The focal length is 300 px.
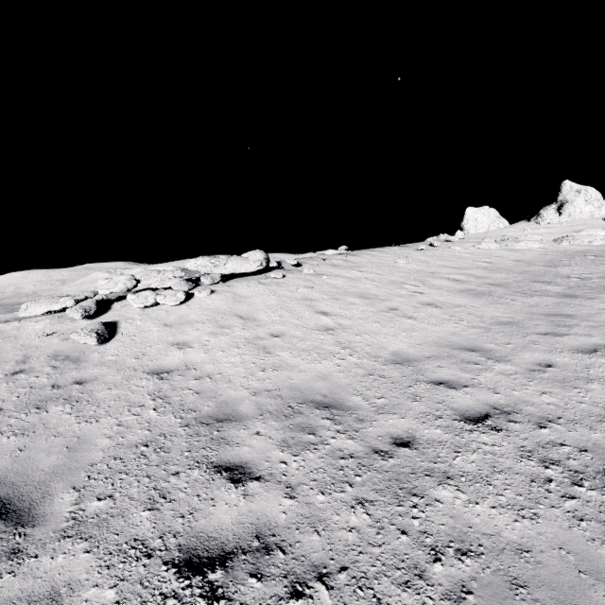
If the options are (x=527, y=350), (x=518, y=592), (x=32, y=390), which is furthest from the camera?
(x=527, y=350)

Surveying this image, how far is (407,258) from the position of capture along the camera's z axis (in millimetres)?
15969

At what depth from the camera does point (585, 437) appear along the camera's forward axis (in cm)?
423

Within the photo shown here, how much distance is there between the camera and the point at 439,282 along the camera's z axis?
12.5 metres

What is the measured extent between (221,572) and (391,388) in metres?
3.91

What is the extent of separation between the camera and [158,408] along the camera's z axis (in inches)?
200

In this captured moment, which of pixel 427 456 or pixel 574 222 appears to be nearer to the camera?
pixel 427 456

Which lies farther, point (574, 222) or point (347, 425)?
point (574, 222)

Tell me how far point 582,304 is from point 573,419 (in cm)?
725

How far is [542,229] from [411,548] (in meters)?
23.7

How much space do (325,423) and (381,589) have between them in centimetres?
225

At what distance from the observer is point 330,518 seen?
319 centimetres

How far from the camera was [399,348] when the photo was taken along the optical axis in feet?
24.4

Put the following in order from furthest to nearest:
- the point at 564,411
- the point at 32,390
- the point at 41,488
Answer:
the point at 32,390
the point at 564,411
the point at 41,488

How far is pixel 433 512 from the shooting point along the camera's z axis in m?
3.23

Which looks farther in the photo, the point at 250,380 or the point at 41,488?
the point at 250,380

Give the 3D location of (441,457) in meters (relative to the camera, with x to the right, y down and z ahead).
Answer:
(1.83, 2.03, 3.98)

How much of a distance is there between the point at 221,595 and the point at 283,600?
0.51 meters

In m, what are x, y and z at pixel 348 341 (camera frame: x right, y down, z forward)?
(1.16, 0.99, 7.62)

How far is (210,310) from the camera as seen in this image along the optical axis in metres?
9.05

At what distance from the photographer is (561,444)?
4.11m

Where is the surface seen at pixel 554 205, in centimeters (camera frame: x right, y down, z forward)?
(1802, -693, 2164)

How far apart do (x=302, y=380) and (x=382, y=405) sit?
5.42 feet
